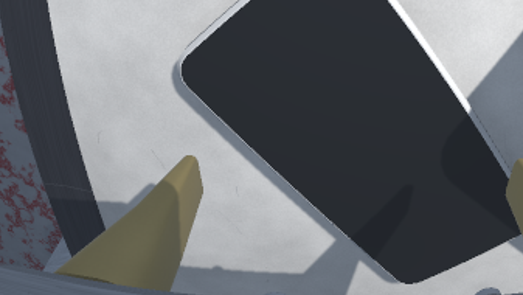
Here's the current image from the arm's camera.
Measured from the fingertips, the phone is 3.7 centimeters away.
